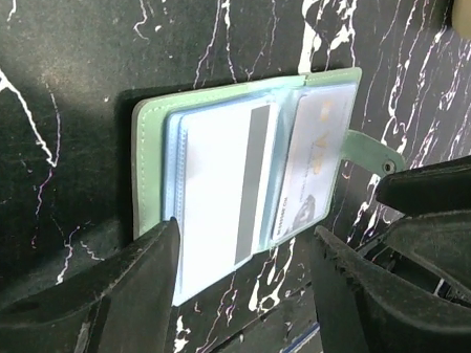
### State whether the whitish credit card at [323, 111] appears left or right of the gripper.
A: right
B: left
A

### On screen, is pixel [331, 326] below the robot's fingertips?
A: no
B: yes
B

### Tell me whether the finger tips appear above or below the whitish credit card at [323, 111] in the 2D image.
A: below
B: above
A

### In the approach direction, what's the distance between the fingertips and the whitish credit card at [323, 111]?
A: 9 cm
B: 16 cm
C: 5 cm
A

